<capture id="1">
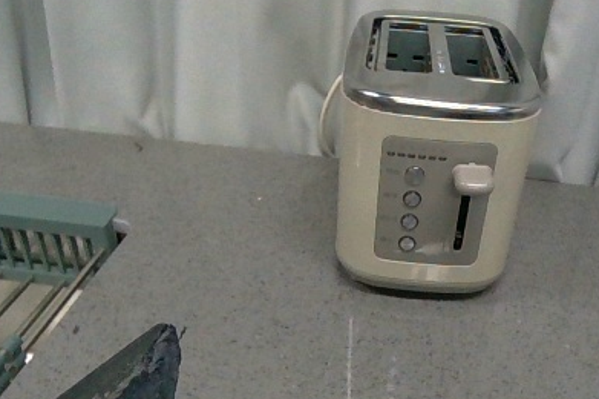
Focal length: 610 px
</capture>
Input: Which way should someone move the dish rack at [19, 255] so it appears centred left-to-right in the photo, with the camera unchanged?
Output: Right
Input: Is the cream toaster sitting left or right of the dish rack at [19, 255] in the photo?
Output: Right
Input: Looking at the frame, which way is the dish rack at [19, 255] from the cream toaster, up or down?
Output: Down
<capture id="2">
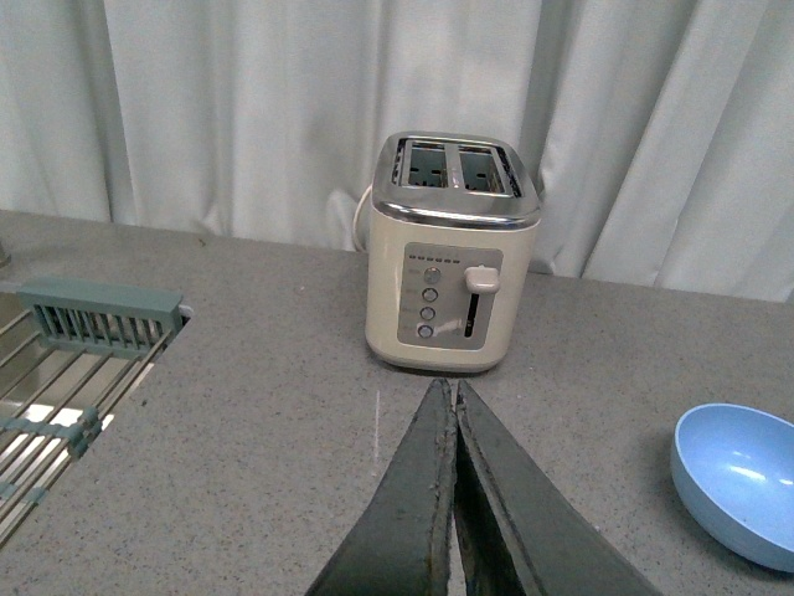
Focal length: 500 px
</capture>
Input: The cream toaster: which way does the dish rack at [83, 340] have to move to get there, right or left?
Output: Right
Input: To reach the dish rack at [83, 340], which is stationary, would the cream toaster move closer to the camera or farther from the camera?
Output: Farther
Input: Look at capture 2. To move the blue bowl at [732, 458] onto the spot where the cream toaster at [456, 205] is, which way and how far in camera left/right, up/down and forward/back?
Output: Left: 0.239 meters, up: 0.216 meters and back: 0.003 meters
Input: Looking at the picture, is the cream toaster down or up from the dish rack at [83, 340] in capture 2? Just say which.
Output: Up
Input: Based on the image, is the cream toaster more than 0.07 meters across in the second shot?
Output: Yes
